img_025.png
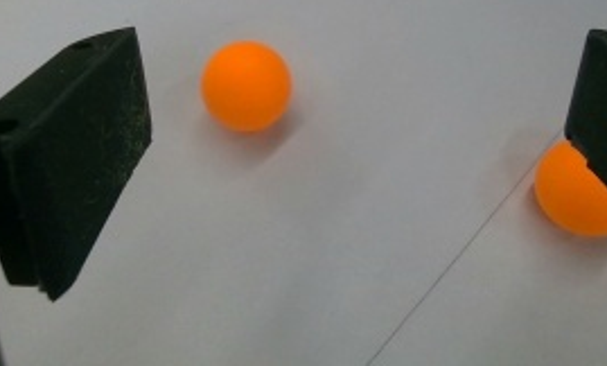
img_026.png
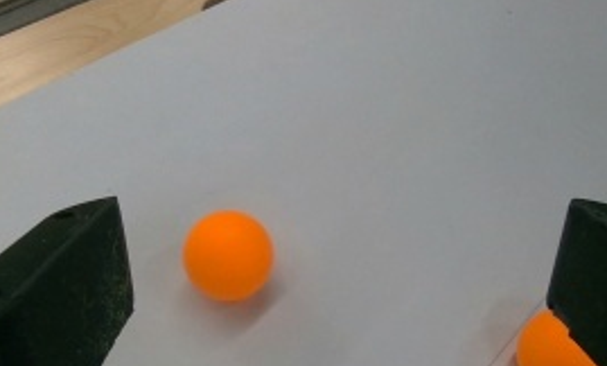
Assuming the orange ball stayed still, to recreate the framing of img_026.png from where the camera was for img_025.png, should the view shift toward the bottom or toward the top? Toward the top.
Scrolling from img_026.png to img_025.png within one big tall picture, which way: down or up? Down.
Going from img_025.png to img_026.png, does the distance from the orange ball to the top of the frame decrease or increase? Increase.
